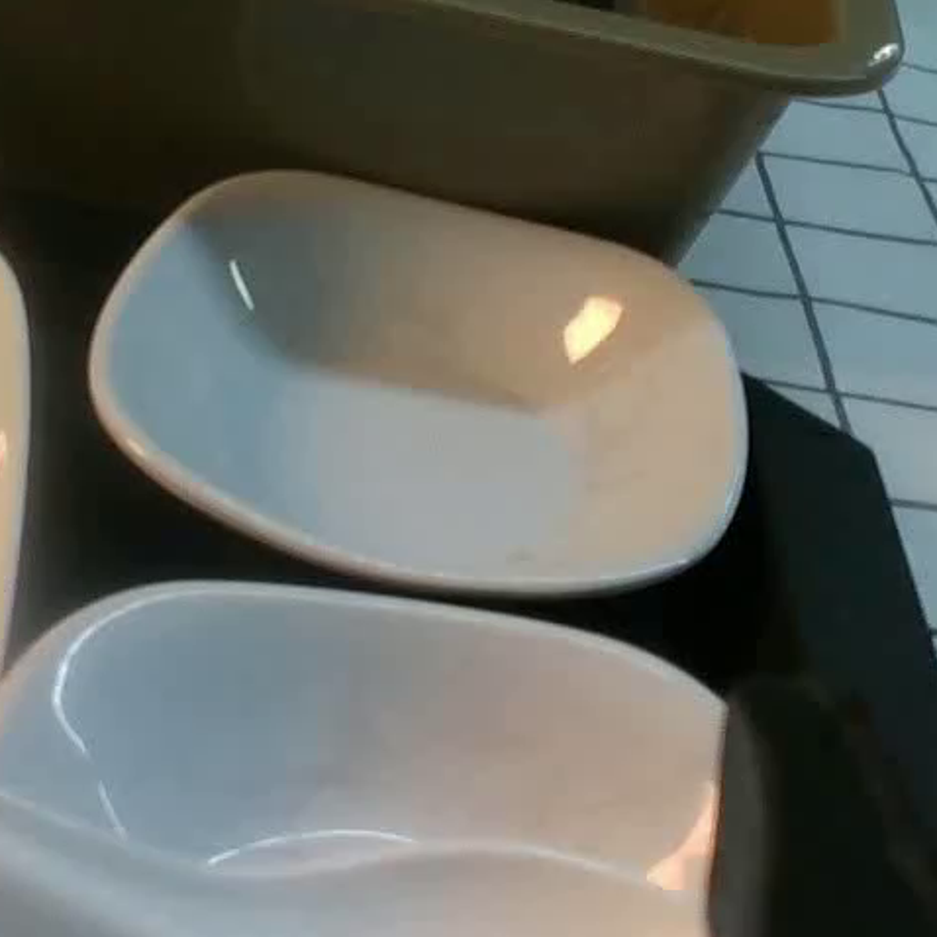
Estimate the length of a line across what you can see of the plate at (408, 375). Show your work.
True size ~ 12.6 cm
Edge pixels: (102, 318), (741, 470)
Size in the image = sqrt((741 - 102)**2 + (470 - 318)**2) = 657 px
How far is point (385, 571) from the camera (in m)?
0.294
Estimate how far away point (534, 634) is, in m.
0.284
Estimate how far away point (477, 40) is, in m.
0.360
